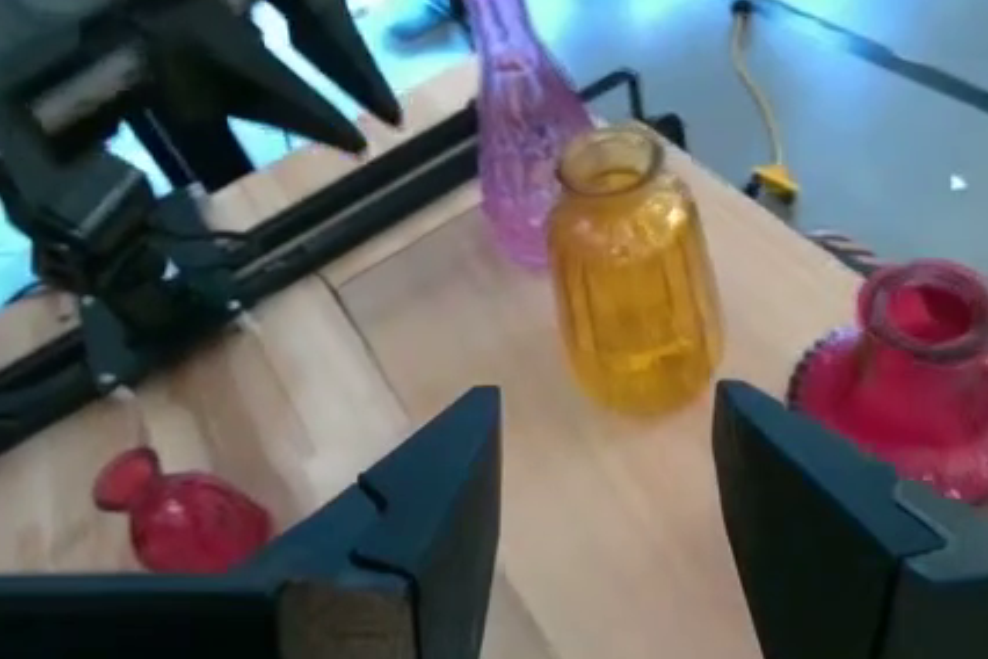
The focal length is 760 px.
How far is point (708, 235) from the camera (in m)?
0.368
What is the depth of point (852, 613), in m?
0.067
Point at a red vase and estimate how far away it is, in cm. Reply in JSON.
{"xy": [903, 379], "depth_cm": 16.8}
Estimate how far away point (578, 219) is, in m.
0.257
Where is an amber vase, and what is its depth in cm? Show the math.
Pixel: (629, 254)
Edges: (556, 287), (705, 253)
Size in pixels = √((705 - 556)² + (287 - 253)²) = 153 px
True size ≈ 5.5 cm
Distance = focal length · true size / size in pixels = 760 · 5.5 / 153 = 27.3 cm
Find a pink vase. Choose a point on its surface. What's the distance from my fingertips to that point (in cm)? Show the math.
Where the fingertips would meet: pixel (612, 413), depth ≈ 10.9 cm
Pink vase: pixel (532, 110), depth ≈ 34.2 cm
Ahead = object depth - fingertip depth = 34.2 - 10.9 = 23.3 cm
Right of the fingertips ≈ -1.4 cm
Down from the fingertips ≈ -9.8 cm
Distance = √(ahead² + right² + down²) = √(23.3² + (-1.4)² + (-9.8)²) = 25.3 cm
